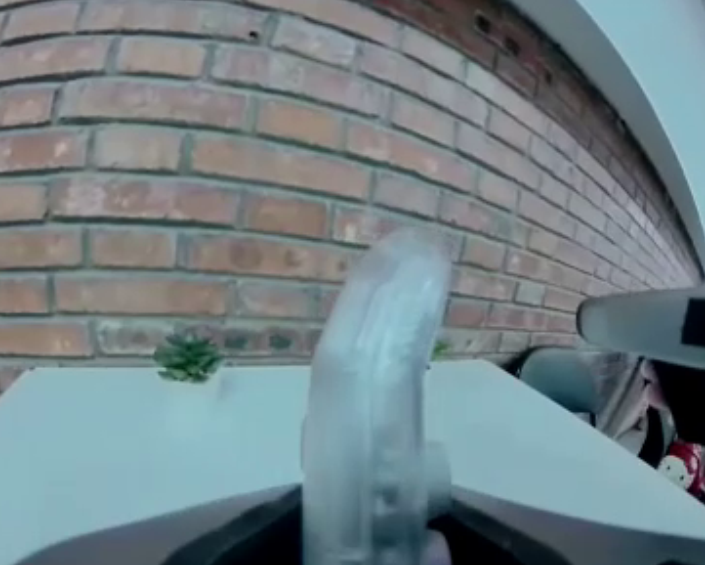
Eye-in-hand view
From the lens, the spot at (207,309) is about 359 mm away.
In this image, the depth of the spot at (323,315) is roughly 424 mm.
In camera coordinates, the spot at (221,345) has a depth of 374 mm.
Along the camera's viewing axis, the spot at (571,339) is 736 mm out.
